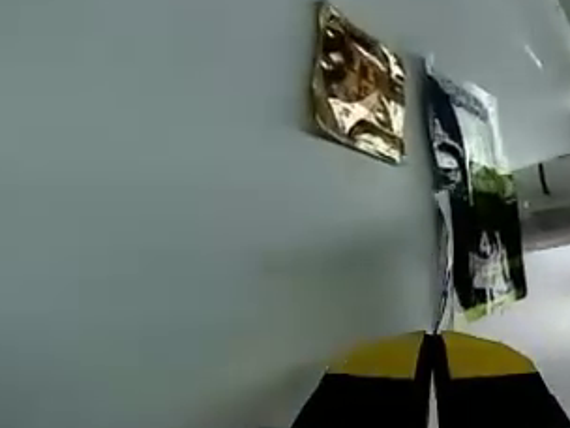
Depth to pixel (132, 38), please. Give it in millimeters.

The image puts pixel (132, 38) at a depth of 98 mm.

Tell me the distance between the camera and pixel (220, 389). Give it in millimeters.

The camera sees pixel (220, 389) at a depth of 102 mm.

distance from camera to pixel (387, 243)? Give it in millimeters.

The image puts pixel (387, 243) at a depth of 158 mm.

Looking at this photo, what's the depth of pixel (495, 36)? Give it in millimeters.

The camera is separated from pixel (495, 36) by 312 mm.

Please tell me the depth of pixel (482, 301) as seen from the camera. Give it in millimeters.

The distance between the lens and pixel (482, 301) is 203 mm.

